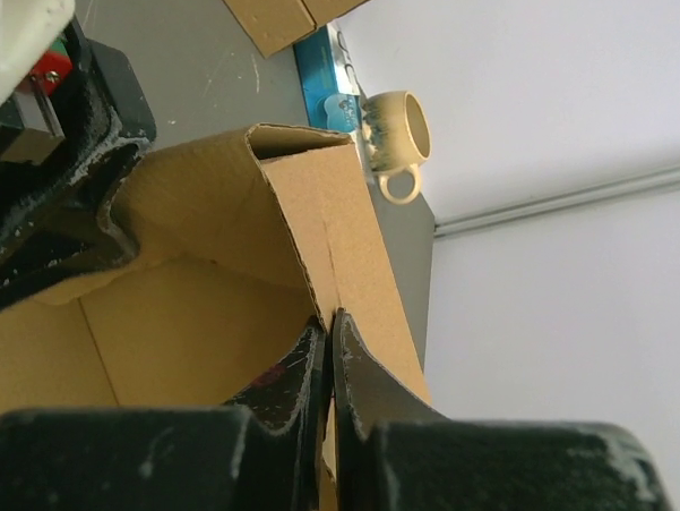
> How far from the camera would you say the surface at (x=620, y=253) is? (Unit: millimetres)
651 mm
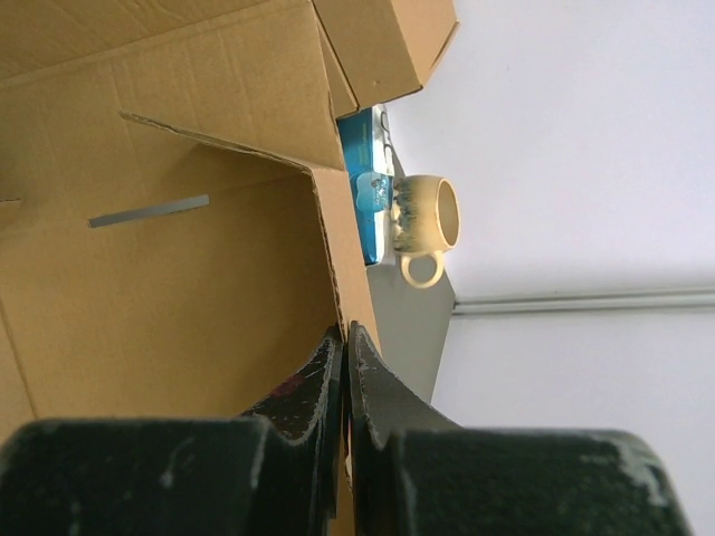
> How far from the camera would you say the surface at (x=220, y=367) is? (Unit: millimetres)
194 mm
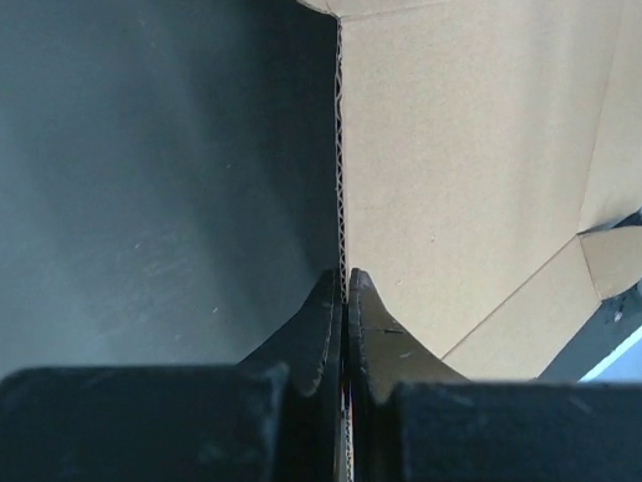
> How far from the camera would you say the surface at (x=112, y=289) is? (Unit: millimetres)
220 mm
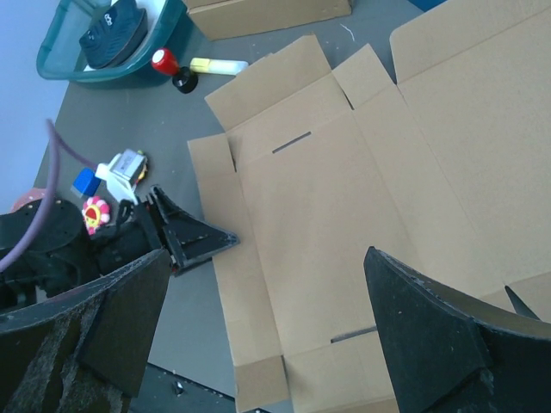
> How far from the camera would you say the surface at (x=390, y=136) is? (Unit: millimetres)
403 mm
